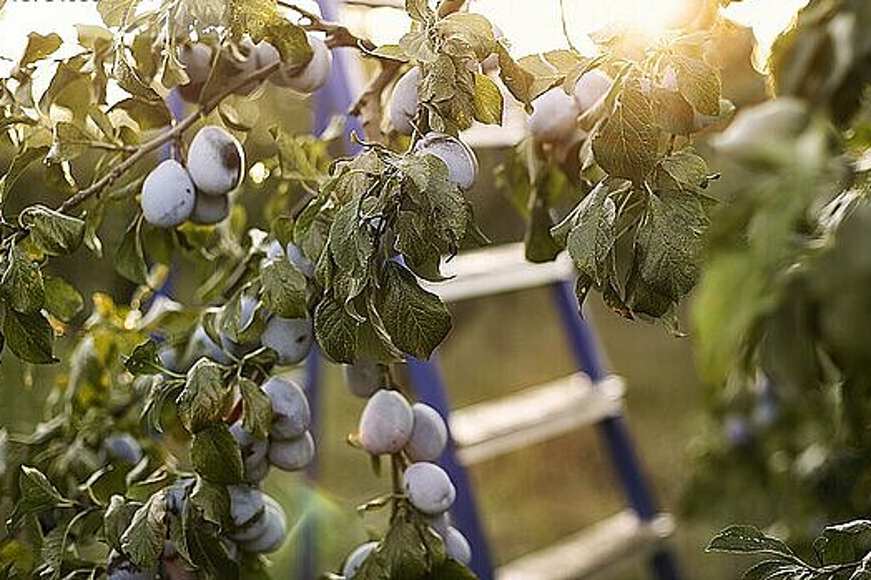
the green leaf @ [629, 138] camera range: 1.2 m
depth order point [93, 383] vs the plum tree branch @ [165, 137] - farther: Point [93, 383]
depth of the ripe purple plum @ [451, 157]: 1.3 m
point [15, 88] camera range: 1.5 m
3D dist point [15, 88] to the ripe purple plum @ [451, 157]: 0.4 m
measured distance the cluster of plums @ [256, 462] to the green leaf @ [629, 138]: 0.4 m
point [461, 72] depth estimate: 1.3 m
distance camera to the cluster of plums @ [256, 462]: 1.4 m
